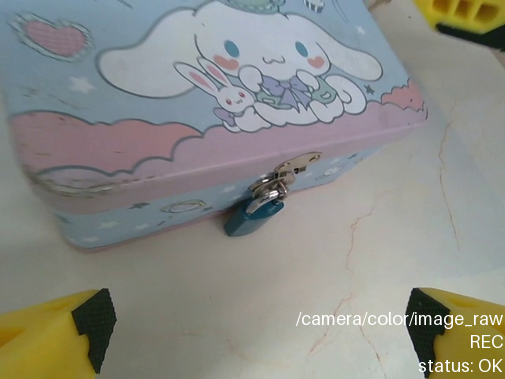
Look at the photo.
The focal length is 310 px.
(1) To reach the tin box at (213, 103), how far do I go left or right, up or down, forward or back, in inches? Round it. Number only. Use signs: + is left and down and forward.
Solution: 1, -2, 1
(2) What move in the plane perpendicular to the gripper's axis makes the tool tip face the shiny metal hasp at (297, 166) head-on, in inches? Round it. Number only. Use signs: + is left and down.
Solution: -1, -1
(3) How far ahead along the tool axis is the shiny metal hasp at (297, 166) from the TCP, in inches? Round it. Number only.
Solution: 2
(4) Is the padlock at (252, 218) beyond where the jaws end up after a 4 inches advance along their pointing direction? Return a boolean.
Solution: false
